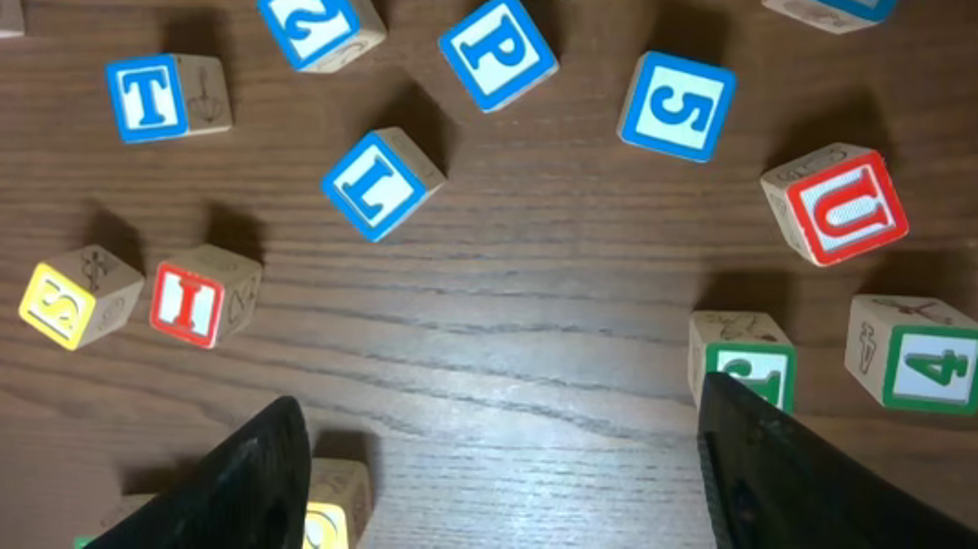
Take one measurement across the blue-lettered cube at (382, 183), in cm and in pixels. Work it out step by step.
True size ≈ 3.0 cm
Edges: (352, 150), (409, 212)
Apparent size = √((409 − 352)² + (212 − 150)²) = 84 px
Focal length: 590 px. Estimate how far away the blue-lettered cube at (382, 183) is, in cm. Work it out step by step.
Distance = focal length × true size / apparent size = 590 × 3.0 / 84 = 21.1 cm
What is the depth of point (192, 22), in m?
0.24
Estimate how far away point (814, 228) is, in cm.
19.2
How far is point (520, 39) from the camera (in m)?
0.20
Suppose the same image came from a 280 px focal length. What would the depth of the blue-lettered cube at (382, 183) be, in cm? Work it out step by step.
Distance = focal length × true size / apparent size = 280 × 3.0 / 84 = 10.0 cm
